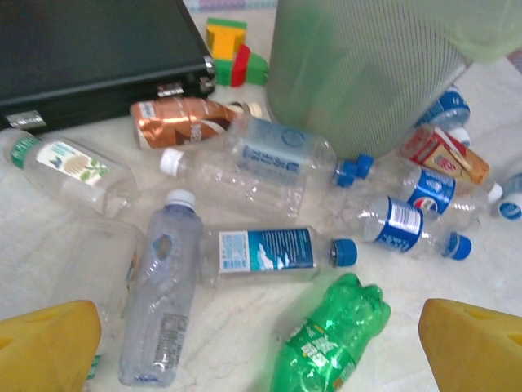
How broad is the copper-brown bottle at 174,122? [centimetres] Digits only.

5.3

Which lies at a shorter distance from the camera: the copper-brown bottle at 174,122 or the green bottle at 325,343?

green bottle

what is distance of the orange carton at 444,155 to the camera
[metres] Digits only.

0.390

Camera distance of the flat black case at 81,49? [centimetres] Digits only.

39.3

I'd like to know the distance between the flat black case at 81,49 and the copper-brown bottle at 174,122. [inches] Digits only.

6.2

